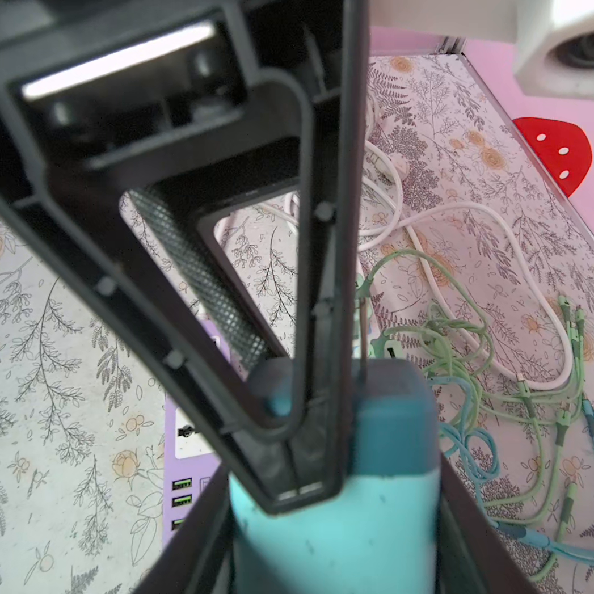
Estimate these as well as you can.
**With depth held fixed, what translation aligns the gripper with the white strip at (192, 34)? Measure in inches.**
left 0.7 inches, up 3.5 inches

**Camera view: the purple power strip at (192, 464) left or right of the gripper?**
left

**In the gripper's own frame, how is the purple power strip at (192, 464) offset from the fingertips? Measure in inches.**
left 4.1 inches, down 6.2 inches, forward 4.7 inches

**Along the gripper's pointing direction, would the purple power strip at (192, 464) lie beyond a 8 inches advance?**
no

